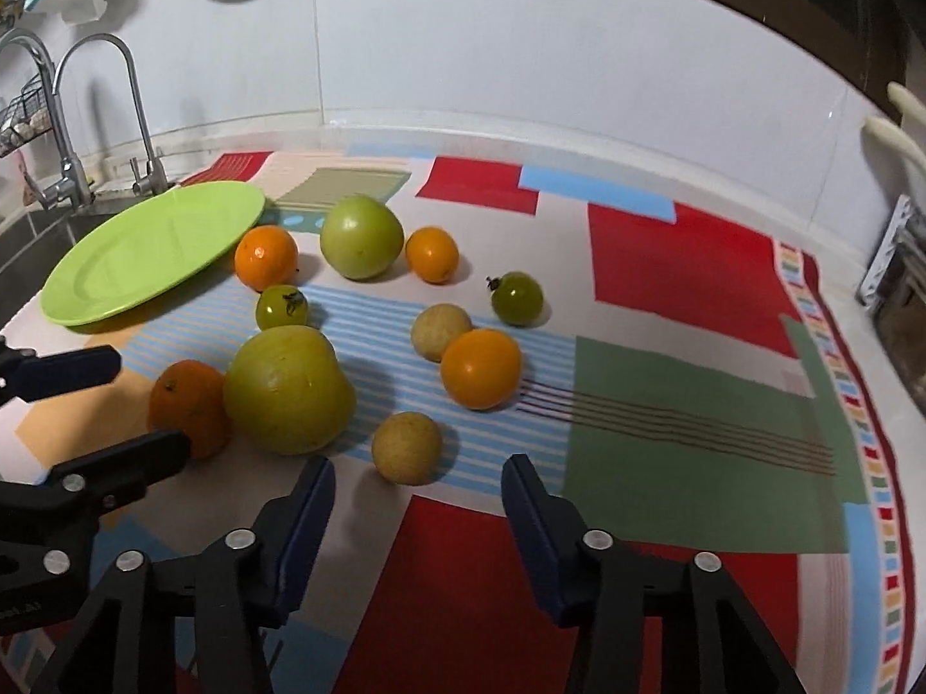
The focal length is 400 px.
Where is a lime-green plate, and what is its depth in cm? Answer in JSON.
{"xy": [167, 237], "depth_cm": 29.3}
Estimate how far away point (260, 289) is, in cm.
22.4
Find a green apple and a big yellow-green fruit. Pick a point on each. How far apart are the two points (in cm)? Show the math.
Green apple: at (360, 237), depth ≈ 21.2 cm
Big yellow-green fruit: at (289, 394), depth ≈ 12.9 cm
Difference in the image plane ≈ 8.0 cm
Depth difference = 21.2 - 12.9 = 8.3 cm
Distance = sqrt(difference in the image plane^2 + depth difference^2) = sqrt(8.0^2 + 8.3^2) = 11.5 cm
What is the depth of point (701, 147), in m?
0.284
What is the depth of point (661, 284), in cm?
24.3
